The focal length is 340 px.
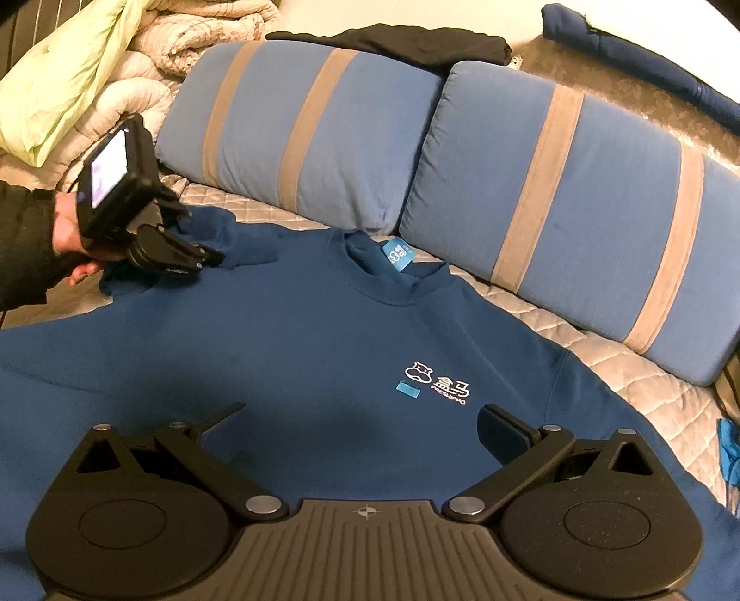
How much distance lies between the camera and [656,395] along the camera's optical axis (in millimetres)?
311

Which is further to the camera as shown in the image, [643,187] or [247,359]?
[643,187]

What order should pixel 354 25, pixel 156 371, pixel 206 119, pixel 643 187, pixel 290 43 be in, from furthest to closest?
pixel 354 25
pixel 206 119
pixel 290 43
pixel 643 187
pixel 156 371

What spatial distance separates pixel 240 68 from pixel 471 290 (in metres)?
0.59

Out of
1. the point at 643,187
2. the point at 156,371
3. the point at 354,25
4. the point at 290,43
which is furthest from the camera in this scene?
the point at 354,25

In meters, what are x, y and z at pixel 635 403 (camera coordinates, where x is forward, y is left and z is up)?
(0.299, -0.303, -0.090)

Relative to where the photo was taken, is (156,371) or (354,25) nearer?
(156,371)

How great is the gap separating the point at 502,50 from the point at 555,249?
344mm

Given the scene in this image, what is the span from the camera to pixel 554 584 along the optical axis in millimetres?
34

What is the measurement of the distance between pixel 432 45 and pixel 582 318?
49.8 cm

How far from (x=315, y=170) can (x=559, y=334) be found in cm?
43.8

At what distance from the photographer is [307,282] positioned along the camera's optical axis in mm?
385

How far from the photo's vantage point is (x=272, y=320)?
0.33 meters

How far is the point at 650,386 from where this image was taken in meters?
0.32

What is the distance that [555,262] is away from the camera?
16.02 inches

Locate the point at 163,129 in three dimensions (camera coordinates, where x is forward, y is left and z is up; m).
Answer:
(0.574, 0.442, 0.422)

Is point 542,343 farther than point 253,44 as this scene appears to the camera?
No

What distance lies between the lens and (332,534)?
5.0cm

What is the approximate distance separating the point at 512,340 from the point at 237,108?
604mm

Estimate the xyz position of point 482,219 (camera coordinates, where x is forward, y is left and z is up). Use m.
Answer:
(0.441, -0.157, 0.141)

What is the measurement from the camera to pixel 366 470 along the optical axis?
22.4 cm

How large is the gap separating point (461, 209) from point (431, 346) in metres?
0.22

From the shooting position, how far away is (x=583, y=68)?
14.76 inches
